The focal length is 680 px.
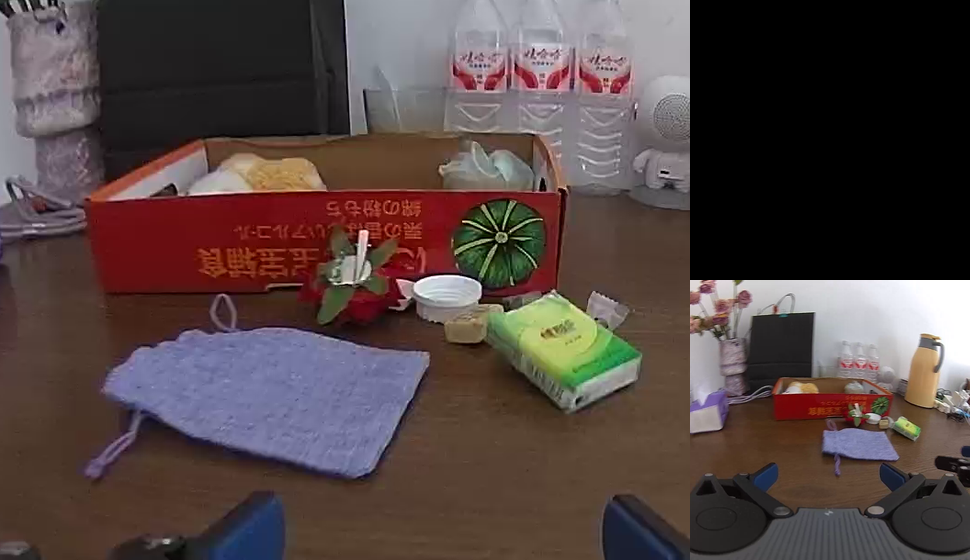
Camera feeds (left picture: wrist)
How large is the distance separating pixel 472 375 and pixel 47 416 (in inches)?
8.79

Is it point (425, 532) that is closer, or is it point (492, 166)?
point (425, 532)

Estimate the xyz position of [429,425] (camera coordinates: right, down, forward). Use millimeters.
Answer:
(37, 65, 300)

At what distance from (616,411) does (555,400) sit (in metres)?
0.030

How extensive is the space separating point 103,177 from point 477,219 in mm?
526

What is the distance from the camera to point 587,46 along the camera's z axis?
0.615 metres

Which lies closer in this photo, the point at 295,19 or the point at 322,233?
the point at 322,233

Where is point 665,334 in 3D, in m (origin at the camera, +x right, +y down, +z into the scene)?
(0.185, 0.029, 0.366)

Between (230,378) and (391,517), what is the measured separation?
123 millimetres

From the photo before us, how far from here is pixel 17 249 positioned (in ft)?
2.047

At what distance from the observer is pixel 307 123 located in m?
0.647

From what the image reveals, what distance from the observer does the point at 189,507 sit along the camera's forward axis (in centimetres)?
25.8

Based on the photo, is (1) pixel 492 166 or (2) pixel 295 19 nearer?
(1) pixel 492 166

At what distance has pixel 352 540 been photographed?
235 millimetres

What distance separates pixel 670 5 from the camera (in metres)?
0.613

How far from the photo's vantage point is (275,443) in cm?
28.7

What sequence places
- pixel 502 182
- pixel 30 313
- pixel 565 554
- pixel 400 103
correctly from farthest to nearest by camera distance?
pixel 400 103
pixel 502 182
pixel 30 313
pixel 565 554

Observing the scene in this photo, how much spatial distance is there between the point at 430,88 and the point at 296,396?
467mm

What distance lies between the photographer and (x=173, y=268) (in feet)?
1.523

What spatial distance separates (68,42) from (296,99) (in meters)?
0.287

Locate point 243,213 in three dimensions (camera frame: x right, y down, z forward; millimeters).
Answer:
(-66, -42, 437)

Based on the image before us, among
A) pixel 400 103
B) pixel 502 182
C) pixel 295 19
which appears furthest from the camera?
pixel 400 103

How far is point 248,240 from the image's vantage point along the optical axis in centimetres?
44.5
